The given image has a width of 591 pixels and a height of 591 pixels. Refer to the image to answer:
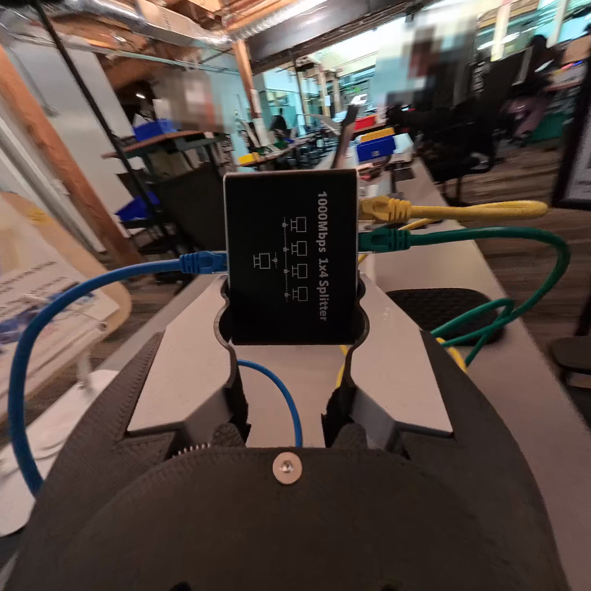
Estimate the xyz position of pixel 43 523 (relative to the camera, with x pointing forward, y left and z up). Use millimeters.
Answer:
(47, 47, -43)

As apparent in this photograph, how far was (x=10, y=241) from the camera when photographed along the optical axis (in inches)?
12.72

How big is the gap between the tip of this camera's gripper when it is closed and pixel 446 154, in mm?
2252

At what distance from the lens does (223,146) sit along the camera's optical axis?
4.541 meters

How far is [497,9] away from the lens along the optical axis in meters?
4.445

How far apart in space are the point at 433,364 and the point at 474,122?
2.272 metres

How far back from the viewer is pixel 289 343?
0.399 ft

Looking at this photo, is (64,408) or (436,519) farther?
(64,408)

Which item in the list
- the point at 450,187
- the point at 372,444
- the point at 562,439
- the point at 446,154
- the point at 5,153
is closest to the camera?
the point at 372,444

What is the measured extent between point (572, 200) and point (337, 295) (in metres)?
0.804

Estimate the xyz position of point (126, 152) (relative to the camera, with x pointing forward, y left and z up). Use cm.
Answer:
(210.9, 144.2, 121.6)

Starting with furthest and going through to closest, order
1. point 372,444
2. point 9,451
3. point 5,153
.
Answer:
point 5,153
point 9,451
point 372,444

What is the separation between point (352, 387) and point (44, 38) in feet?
19.019

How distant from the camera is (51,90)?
3717mm

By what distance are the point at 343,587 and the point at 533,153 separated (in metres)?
4.856

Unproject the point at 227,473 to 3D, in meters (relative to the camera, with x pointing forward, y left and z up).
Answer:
(0.049, 0.013, -0.036)

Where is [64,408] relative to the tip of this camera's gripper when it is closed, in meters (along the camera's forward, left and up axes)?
(0.276, 0.400, -0.209)

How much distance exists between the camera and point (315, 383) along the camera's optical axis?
366mm

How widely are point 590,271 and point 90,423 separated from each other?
2.132 meters

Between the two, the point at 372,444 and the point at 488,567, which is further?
the point at 372,444

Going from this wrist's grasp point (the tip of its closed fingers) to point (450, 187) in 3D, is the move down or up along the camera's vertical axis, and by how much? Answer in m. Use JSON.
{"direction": "up", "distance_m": 1.219}

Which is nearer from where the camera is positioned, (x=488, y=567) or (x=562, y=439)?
(x=488, y=567)

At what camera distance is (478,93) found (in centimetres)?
172.1

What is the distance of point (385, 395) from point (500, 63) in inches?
100.00

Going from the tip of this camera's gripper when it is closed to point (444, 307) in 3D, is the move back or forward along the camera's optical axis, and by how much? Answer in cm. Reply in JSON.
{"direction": "forward", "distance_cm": 25.3}

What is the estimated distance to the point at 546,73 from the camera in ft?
9.989

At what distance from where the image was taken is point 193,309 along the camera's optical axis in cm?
10.3
